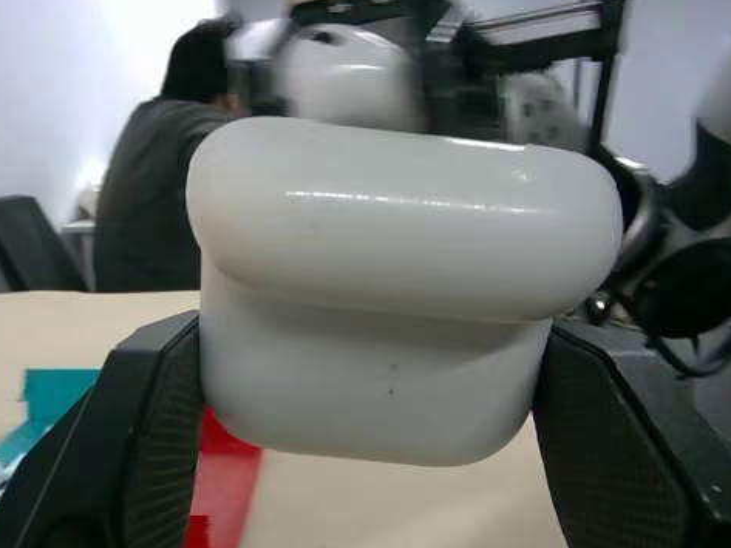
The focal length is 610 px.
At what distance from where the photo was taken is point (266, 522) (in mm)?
275

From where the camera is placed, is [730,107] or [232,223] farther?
[730,107]

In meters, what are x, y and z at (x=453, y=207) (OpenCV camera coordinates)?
(0.010, -0.008, 0.075)

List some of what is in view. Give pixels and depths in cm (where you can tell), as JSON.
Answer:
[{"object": "person", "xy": [149, 181]}, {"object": "red tray", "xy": [212, 513]}, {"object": "case", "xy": [394, 283], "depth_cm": 7.6}]

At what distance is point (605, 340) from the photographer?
0.084m

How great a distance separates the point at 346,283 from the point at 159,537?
1.47 inches

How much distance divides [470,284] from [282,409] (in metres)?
0.033

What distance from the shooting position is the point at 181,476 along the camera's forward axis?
0.077 m

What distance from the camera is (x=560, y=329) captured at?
90 millimetres

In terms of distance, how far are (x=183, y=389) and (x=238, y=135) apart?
0.114 ft

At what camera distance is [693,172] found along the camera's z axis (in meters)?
0.303

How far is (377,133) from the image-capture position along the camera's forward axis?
0.082 meters

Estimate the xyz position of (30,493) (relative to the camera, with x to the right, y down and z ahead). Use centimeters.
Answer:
(-3.4, 2.2, 5.9)

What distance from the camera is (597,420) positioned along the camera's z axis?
2.96 inches

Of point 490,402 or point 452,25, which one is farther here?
point 452,25

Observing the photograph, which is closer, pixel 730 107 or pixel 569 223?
pixel 569 223

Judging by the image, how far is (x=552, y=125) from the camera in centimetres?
21.9

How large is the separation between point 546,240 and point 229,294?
0.042 meters
